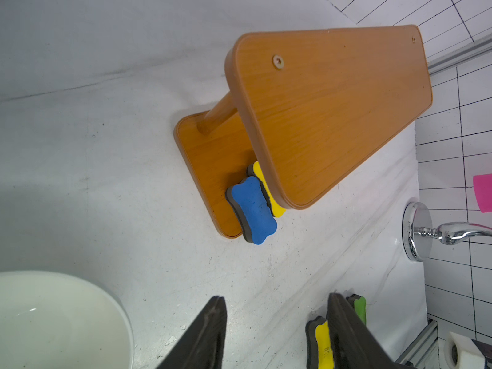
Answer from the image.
The horizontal and vertical correction to target the white bowl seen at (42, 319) is 17.1 centimeters to the left and 6.5 centimeters down.
Measured sideways from the fingers, the position of the blue eraser is 2.8 centimeters to the left.
Counting only the direction the gripper points, the white bowl is ahead of the jaw tips by 3.4 centimeters.
